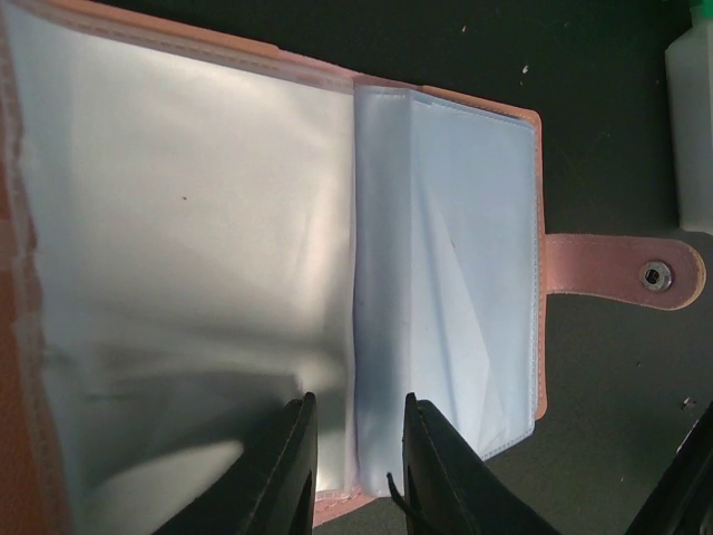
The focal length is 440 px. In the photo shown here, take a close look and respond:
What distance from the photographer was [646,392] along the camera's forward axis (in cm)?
23.9

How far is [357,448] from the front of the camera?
10.5 cm

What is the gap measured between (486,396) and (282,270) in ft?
0.237

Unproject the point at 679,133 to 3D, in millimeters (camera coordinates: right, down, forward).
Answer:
(169, -72, 226)

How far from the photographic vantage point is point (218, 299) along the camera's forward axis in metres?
0.078

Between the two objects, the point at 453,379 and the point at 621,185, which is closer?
the point at 453,379

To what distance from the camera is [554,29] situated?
0.490ft

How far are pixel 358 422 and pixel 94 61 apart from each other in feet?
0.287

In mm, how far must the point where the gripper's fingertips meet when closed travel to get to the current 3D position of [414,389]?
17

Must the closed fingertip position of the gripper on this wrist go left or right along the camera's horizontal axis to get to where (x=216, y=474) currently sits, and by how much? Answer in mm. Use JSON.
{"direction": "left", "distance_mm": 28}

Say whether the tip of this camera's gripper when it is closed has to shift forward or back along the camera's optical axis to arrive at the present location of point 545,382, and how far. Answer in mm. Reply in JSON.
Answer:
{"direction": "forward", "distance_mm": 68}

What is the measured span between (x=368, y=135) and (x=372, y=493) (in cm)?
8.5

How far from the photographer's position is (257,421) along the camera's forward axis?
0.087 metres

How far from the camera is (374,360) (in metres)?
0.103

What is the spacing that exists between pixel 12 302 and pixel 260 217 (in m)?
0.039

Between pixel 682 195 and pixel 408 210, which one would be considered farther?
pixel 682 195

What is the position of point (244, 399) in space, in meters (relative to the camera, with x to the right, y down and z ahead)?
(-0.022, 0.025, 0.084)

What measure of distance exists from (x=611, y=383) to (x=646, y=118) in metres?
0.128

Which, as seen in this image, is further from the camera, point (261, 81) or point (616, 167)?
point (616, 167)

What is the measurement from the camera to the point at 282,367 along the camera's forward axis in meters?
0.089

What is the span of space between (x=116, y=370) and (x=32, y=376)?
11 millimetres

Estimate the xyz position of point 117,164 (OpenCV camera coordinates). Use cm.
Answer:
(-3.6, -1.6, 6.5)

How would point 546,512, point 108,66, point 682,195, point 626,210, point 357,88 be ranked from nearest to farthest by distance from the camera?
1. point 108,66
2. point 357,88
3. point 546,512
4. point 626,210
5. point 682,195

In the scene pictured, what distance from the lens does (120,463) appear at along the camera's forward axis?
7.2cm

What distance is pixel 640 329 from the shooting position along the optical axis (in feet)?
0.732

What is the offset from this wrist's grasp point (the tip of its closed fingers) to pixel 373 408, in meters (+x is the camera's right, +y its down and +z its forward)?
(0.003, 0.000, 0.008)

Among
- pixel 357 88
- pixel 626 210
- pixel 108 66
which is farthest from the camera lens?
pixel 626 210
